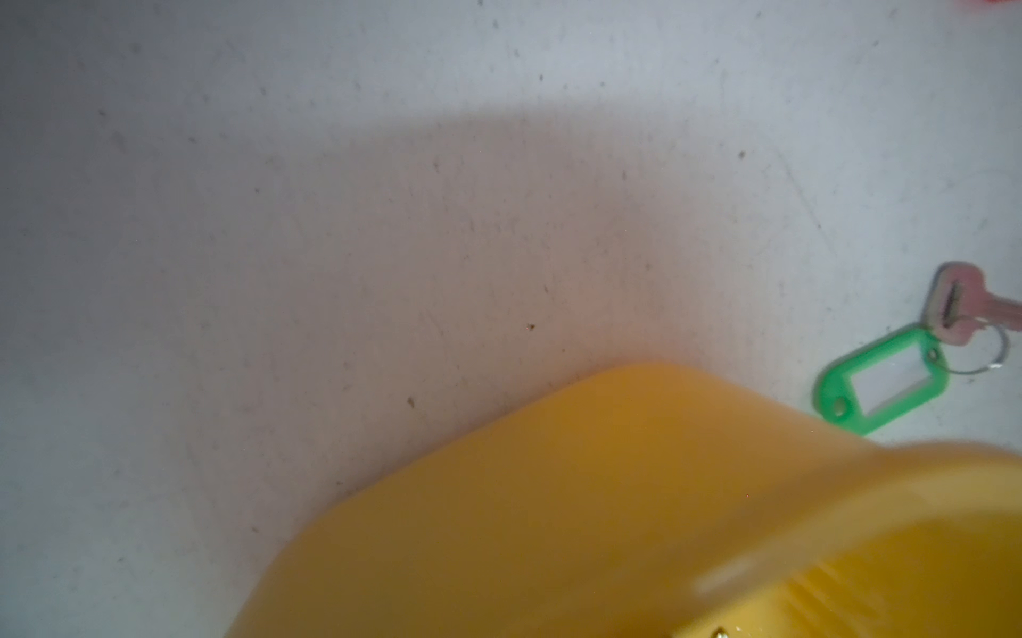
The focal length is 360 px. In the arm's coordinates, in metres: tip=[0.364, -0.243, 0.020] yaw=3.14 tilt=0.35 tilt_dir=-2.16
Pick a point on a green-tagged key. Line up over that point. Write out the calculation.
Green-tagged key: pixel (892, 375)
Spot straight below the gripper: (507, 497)
Error right in the picture ≈ 0.129 m
Error up in the picture ≈ 0.026 m
Picture right, in the arm's axes = (cos(yaw), sin(yaw)) = (cos(3.14), sin(3.14)) = (-1.000, 0.002)
Picture up, in the arm's axes = (-sin(yaw), cos(yaw)) = (-0.002, -1.000)
Move = error right × picture right + error up × picture up = 0.129 × (-1.000, 0.002) + 0.026 × (-0.002, -1.000) = (-0.129, -0.026) m
Goal = tip + move = (0.364, -0.243) + (-0.129, -0.026) = (0.235, -0.269) m
Distance to move = √((-0.129)² + (-0.026)²) = 0.132 m
Lined up already (within 0.02 m)? 0.132 ≥ 0.02, so no
